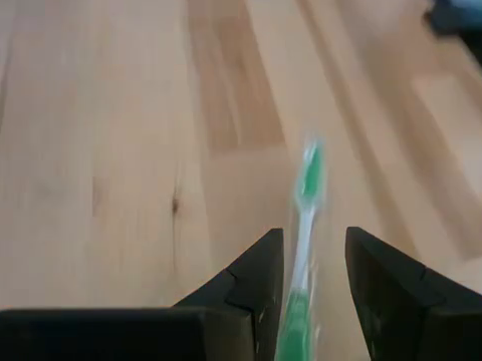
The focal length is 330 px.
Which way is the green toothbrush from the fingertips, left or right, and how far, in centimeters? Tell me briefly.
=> It comes to 0.8 centimetres to the left.
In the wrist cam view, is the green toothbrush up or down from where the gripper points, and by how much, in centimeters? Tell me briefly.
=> Just 4.0 centimetres down.
